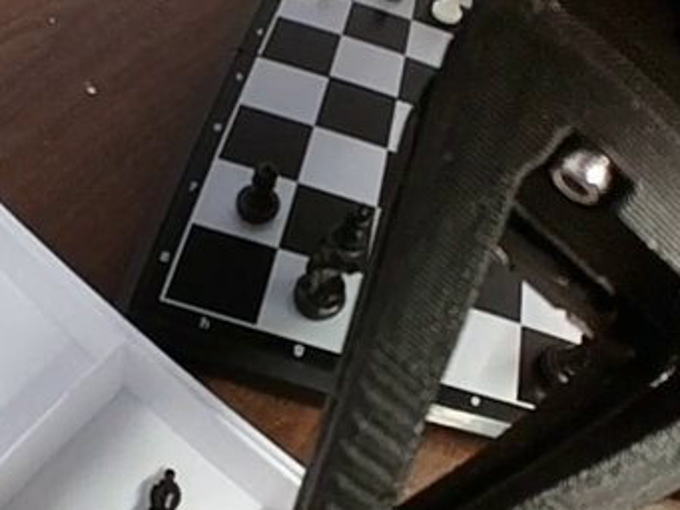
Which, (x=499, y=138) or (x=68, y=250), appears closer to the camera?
(x=499, y=138)

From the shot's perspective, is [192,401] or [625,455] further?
[192,401]

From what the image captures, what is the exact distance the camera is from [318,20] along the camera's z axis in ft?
1.018

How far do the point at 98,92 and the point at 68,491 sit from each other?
17.0 centimetres

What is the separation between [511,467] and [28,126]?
0.244 metres

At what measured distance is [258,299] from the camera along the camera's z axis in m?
0.223

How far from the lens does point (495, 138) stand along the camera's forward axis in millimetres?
65

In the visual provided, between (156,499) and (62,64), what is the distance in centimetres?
19.6

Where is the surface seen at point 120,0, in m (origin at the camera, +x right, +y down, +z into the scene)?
(-0.108, -0.129, 0.309)

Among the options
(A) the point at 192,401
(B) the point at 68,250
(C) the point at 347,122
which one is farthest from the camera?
(C) the point at 347,122

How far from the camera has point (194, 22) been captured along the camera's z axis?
0.312m

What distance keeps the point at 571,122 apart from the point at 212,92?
0.733 feet

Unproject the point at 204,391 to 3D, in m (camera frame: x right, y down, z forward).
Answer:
(-0.036, 0.036, 0.174)

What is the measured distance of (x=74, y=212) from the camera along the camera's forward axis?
0.786 ft

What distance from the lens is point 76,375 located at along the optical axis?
20.3 centimetres

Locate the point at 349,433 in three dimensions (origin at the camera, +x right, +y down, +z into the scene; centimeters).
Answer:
(0.1, 2.0, 7.2)

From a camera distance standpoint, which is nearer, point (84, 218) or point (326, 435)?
point (326, 435)

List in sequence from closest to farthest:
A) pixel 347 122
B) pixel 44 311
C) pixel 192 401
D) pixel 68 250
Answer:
pixel 192 401 → pixel 44 311 → pixel 68 250 → pixel 347 122

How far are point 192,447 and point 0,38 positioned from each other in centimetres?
21.2

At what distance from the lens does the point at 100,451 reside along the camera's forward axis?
193mm

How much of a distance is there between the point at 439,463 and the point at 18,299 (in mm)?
157

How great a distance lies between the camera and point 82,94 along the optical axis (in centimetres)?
27.0

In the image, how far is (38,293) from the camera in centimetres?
20.4
